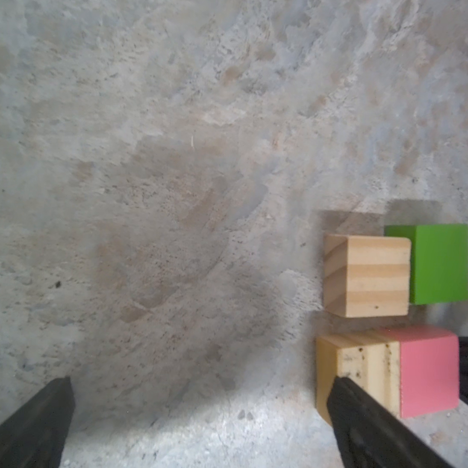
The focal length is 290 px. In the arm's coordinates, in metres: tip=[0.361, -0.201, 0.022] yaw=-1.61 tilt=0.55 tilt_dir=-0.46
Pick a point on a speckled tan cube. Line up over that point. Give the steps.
Speckled tan cube: at (359, 364)
Spot straight below the gripper: (188, 372)
Gap right in the image ~ 0.064 m
Gap up in the image ~ 0.003 m
Image right, in the arm's axes = (cos(yaw), sin(yaw)) = (cos(-1.61), sin(-1.61)) = (-0.039, -0.999)
Image up, in the arm's axes = (-sin(yaw), cos(yaw)) = (0.999, -0.039)
Move = gap right * image right + gap up * image up = 0.064 * (-0.039, -0.999) + 0.003 * (0.999, -0.039) = (0.001, -0.064) m
Target = tip + move = (0.361, -0.201) + (0.001, -0.064) = (0.362, -0.265) m
Distance to move = sqrt(0.001**2 + (-0.064)**2) = 0.064 m
Lined up before the move (within 0.02 m)? 0.064 >= 0.02, so no
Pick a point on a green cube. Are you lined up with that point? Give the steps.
Green cube: at (440, 264)
Spot straight below the gripper: (188, 372)
Gap right in the image ~ 0.105 m
Gap up in the image ~ 0.037 m
Image right, in the arm's axes = (cos(yaw), sin(yaw)) = (cos(-1.61), sin(-1.61)) = (-0.039, -0.999)
Image up, in the arm's axes = (-sin(yaw), cos(yaw)) = (0.999, -0.039)
Move = gap right * image right + gap up * image up = 0.105 * (-0.039, -0.999) + 0.037 * (0.999, -0.039) = (0.033, -0.106) m
Target = tip + move = (0.361, -0.201) + (0.033, -0.106) = (0.394, -0.307) m
Distance to move = sqrt(0.033**2 + (-0.106)**2) = 0.111 m
Lined up (within 0.02 m)? 0.111 >= 0.02, so no
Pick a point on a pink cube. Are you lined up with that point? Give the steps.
Pink cube: at (428, 367)
Spot straight below the gripper: (188, 372)
Gap right in the image ~ 0.098 m
Gap up in the image ~ -0.002 m
Image right, in the arm's axes = (cos(yaw), sin(yaw)) = (cos(-1.61), sin(-1.61)) = (-0.039, -0.999)
Image up, in the arm's axes = (-sin(yaw), cos(yaw)) = (0.999, -0.039)
Move = gap right * image right + gap up * image up = 0.098 * (-0.039, -0.999) + (-0.002) * (0.999, -0.039) = (-0.006, -0.098) m
Target = tip + move = (0.361, -0.201) + (-0.006, -0.098) = (0.355, -0.299) m
Distance to move = sqrt((-0.006)**2 + (-0.098)**2) = 0.098 m
Lined up (within 0.02 m)? 0.098 >= 0.02, so no
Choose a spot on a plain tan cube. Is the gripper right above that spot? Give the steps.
Plain tan cube: at (366, 275)
Spot straight below the gripper: (188, 372)
Gap right in the image ~ 0.068 m
Gap up in the image ~ 0.034 m
Image right, in the arm's axes = (cos(yaw), sin(yaw)) = (cos(-1.61), sin(-1.61)) = (-0.039, -0.999)
Image up, in the arm's axes = (-sin(yaw), cos(yaw)) = (0.999, -0.039)
Move = gap right * image right + gap up * image up = 0.068 * (-0.039, -0.999) + 0.034 * (0.999, -0.039) = (0.031, -0.069) m
Target = tip + move = (0.361, -0.201) + (0.031, -0.069) = (0.392, -0.270) m
Distance to move = sqrt(0.031**2 + (-0.069)**2) = 0.076 m
Lined up (within 0.02 m)? 0.076 >= 0.02, so no
